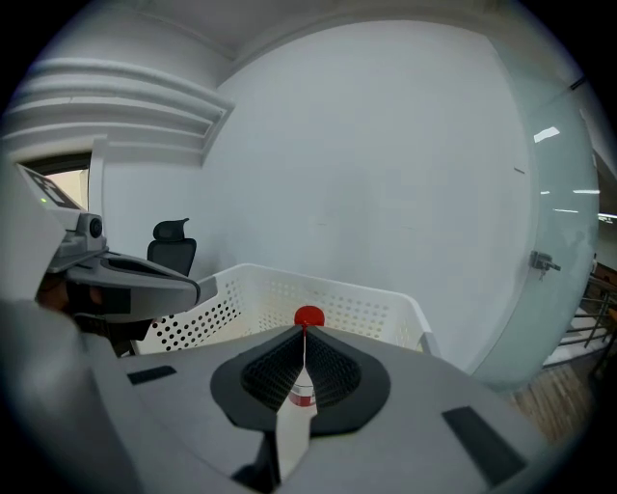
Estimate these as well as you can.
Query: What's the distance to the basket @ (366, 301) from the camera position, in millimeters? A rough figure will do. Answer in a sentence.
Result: The z-distance from the camera to the basket @ (366, 301) is 229 mm.
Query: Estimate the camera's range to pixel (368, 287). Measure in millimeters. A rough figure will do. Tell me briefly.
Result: Pixel (368, 287) is at a depth of 716 mm.
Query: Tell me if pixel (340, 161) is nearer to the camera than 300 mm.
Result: Nope
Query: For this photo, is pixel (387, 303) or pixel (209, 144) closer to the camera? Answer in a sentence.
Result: Of pixel (387, 303) and pixel (209, 144), the camera is closer to pixel (387, 303).
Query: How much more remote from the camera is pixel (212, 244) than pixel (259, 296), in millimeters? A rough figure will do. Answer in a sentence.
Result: Taking pixel (259, 296) as the reference, pixel (212, 244) is farther away by 966 mm.
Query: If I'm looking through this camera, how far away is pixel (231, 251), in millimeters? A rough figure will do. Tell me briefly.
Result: The camera is separated from pixel (231, 251) by 1168 mm.
